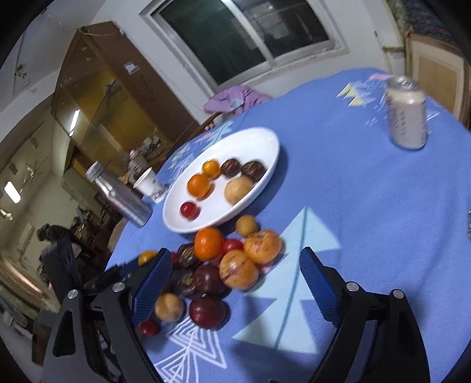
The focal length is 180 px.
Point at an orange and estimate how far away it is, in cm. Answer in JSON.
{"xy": [208, 239], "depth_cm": 21.4}
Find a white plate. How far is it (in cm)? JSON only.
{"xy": [250, 144], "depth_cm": 35.6}
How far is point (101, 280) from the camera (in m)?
0.188
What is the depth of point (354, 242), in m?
0.149
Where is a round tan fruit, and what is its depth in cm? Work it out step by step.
Location: (238, 272)
Opposite edges: (223, 256), (251, 287)
Span in pixels = √((251 − 223)² + (287 − 256)²) = 42 px
Physical span ≈ 4.2 cm
Depth = focal length × physical span ÷ span in pixels = 180 × 4.2 ÷ 42 = 18.0 cm
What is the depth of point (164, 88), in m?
1.185
